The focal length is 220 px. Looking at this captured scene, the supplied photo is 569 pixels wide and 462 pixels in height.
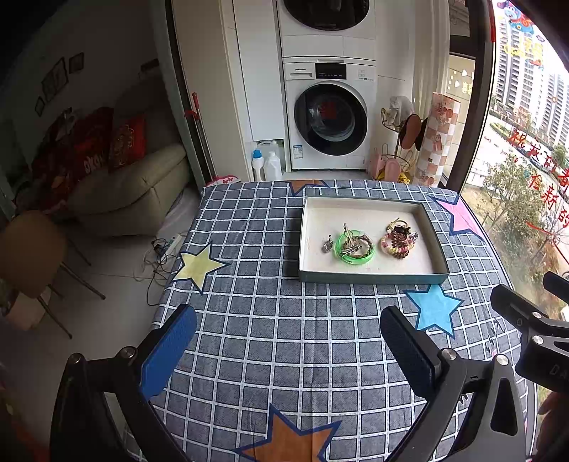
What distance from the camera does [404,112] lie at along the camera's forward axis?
104.5 centimetres

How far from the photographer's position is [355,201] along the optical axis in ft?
1.612

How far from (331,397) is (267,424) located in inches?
3.94

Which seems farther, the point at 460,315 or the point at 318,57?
the point at 318,57

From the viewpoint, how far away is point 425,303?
33.1 cm

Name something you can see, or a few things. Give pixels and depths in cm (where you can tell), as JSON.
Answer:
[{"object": "grey checked cloth", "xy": [285, 338], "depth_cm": 32.3}, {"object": "small silver charm", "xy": [328, 244], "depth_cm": 43.0}, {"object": "green bangle", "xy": [356, 261]}, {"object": "sofa", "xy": [135, 192], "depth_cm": 91.5}, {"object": "shallow teal-rimmed tray", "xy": [372, 277], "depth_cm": 35.2}]

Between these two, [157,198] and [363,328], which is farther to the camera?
[157,198]

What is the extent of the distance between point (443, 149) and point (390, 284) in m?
1.010

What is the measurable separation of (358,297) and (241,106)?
4.111 ft

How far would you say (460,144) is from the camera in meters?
0.904

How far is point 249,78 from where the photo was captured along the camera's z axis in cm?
110.4

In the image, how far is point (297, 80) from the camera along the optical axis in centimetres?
109.4

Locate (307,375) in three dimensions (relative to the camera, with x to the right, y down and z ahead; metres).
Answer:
(0.031, 0.194, 0.279)

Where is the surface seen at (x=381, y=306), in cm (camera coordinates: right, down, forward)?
(16.1, 10.9, 34.0)

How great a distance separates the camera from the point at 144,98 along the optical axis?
40.10 inches

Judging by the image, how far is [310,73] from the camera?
1.050m

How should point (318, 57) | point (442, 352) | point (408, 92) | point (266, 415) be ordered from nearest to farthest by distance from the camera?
point (442, 352) < point (266, 415) < point (318, 57) < point (408, 92)

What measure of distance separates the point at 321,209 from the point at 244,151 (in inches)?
36.60
